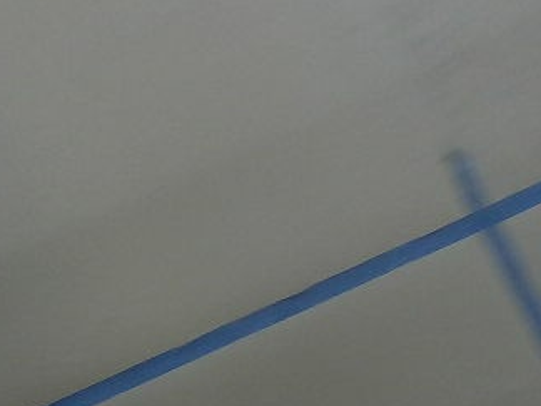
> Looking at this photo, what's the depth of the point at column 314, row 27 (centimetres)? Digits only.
40.8
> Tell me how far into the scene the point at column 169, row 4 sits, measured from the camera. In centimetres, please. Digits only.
41.4
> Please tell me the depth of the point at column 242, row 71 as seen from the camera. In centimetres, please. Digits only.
40.6
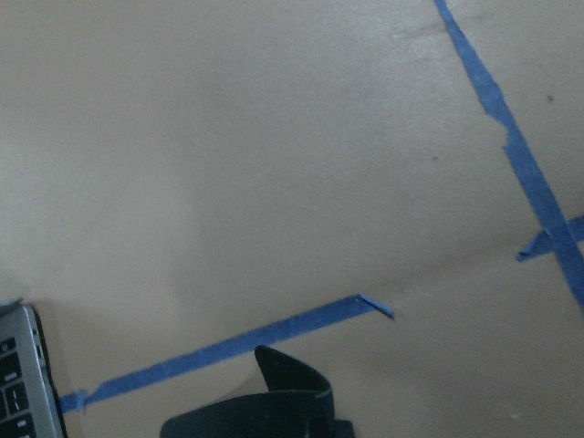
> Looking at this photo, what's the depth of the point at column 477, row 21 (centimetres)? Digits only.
20.3
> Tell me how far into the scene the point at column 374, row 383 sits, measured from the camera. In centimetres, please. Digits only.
20.0
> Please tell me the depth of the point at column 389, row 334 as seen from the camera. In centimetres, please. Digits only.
20.1
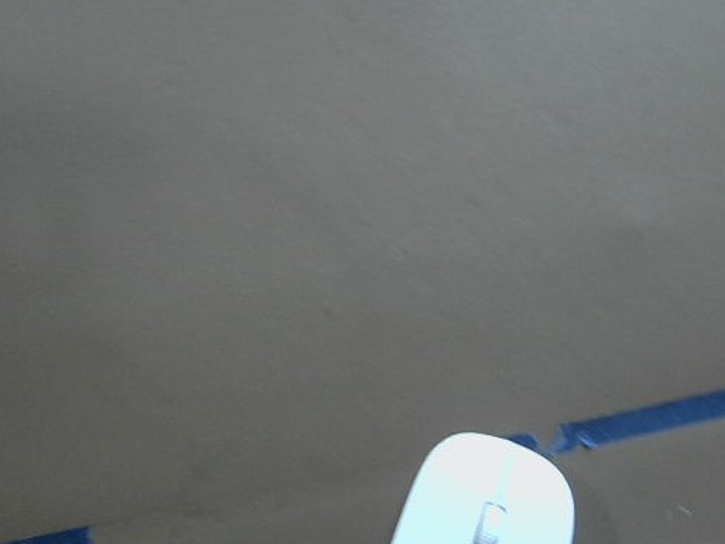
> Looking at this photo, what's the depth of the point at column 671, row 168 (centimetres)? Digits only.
25.4
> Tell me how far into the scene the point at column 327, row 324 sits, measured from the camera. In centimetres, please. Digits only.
26.2
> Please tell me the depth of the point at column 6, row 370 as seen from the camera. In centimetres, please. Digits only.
26.9
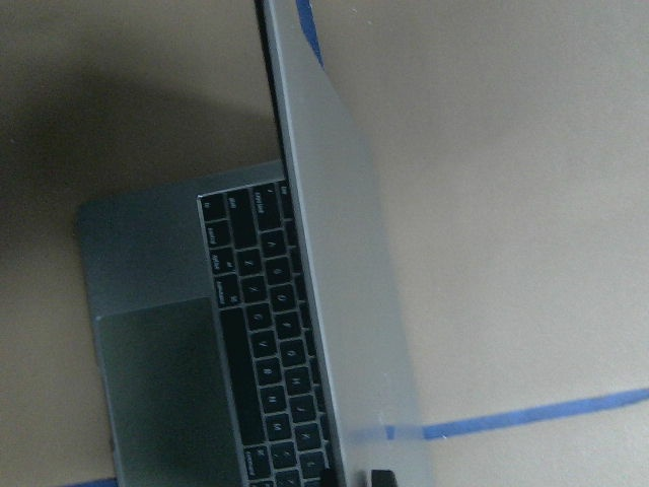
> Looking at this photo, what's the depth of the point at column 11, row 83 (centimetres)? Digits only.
35.7
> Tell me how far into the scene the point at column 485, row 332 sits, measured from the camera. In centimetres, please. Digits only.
31.8
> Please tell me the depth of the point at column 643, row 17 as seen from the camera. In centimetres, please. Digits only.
31.3
